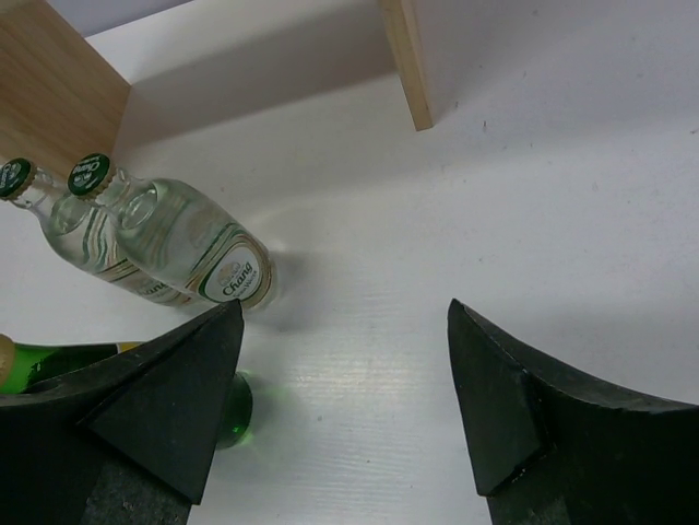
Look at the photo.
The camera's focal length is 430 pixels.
With respect to the gripper tips, the lateral displacement of the bottle at (x=176, y=234) is 10.9 cm to the left.
The forward offset of the bottle at (x=176, y=234) from the gripper's fingertips along the approach axis is 10.0 cm.
